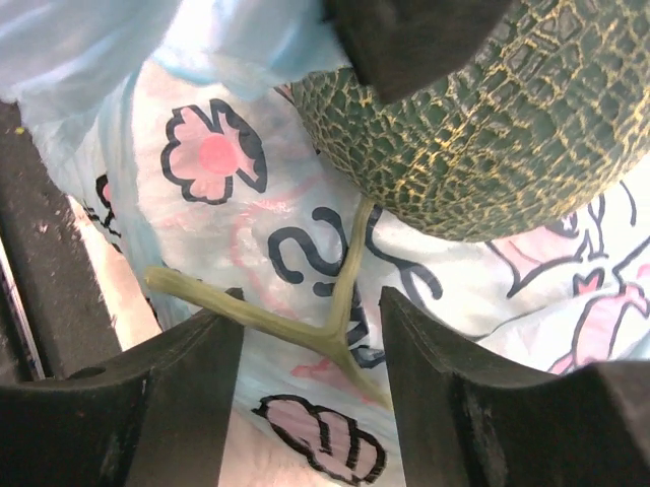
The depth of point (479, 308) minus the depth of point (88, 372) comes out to 8.4 cm.
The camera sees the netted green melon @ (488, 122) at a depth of 8.4 cm.
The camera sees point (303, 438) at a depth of 14.9 cm.
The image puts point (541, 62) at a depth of 7.7 cm.
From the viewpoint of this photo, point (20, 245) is 14.3 cm away.
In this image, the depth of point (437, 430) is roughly 7.3 cm.
